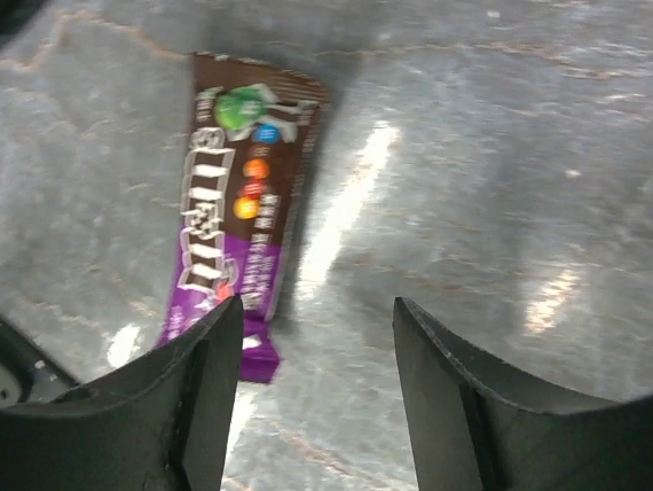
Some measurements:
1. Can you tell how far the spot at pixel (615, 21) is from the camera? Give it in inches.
5.7 in
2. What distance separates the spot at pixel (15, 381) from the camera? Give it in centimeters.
25.6 cm
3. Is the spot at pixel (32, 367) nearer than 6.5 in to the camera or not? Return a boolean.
false
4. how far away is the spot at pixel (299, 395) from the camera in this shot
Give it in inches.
8.0 in
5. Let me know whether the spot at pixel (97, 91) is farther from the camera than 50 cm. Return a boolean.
false
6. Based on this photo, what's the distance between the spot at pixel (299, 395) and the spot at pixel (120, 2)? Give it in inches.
8.0 in
